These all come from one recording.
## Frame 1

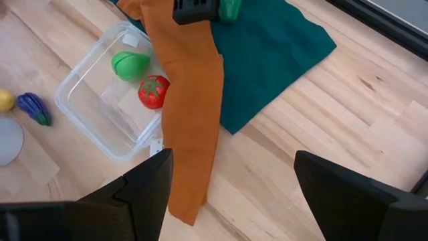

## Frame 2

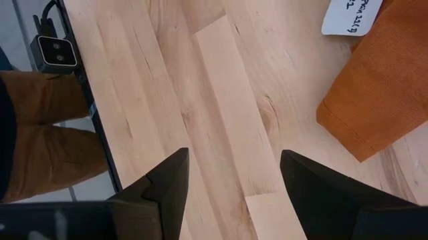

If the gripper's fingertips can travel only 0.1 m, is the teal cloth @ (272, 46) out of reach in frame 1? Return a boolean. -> true
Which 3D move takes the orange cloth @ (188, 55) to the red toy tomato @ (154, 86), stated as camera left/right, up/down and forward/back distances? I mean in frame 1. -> left by 0.055 m; down by 0.038 m; forward by 0.028 m
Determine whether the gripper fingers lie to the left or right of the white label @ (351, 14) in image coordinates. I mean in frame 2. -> left
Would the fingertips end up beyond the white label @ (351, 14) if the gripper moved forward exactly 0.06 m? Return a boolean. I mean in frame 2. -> false
